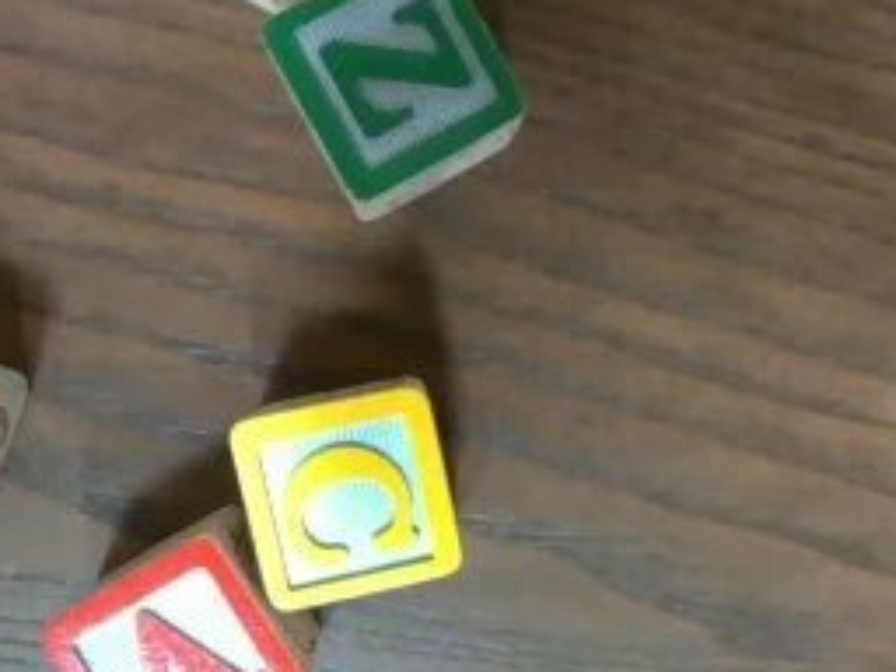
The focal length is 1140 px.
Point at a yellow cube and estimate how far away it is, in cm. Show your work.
Position in the image: (341, 460)
Endpoints: (325, 398), (368, 593)
Apparent size = √((368 - 325)² + (593 - 398)²) = 200 px
Real size ≈ 3.0 cm
Depth = focal length · real size / apparent size = 1140 · 3.0 / 200 = 17.1 cm
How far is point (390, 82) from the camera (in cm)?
16.7
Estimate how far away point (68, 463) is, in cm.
19.3
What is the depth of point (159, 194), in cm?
19.2
